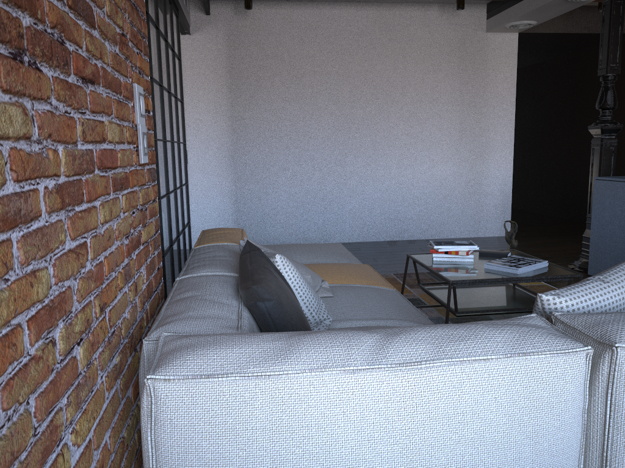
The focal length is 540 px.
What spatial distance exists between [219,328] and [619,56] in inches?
178

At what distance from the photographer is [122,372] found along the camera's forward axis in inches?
57.9

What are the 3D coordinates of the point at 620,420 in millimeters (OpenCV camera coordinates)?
(727, 432, 1278)

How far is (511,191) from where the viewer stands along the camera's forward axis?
21.8ft

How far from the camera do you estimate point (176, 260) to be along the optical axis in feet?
13.7

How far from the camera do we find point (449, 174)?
6510 mm

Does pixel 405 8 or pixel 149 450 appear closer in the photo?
pixel 149 450

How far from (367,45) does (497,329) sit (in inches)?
212

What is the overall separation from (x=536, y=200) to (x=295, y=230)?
4675 millimetres

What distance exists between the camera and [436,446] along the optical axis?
3.92ft

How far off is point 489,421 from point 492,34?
19.9 ft

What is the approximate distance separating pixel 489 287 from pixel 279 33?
12.8 feet

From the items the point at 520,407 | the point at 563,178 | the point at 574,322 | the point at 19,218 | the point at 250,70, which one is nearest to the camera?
the point at 19,218

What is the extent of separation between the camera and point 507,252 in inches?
136

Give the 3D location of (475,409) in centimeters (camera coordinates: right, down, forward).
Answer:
(36, 38, 121)

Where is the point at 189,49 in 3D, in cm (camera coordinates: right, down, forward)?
(-134, -206, 592)

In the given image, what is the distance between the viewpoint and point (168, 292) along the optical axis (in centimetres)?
370

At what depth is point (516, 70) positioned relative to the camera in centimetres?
641

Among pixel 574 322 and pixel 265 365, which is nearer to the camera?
pixel 265 365

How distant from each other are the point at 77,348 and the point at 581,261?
4756 mm

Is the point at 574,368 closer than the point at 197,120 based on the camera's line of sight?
Yes

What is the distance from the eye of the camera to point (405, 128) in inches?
250

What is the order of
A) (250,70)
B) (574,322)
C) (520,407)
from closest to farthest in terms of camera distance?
(520,407) → (574,322) → (250,70)
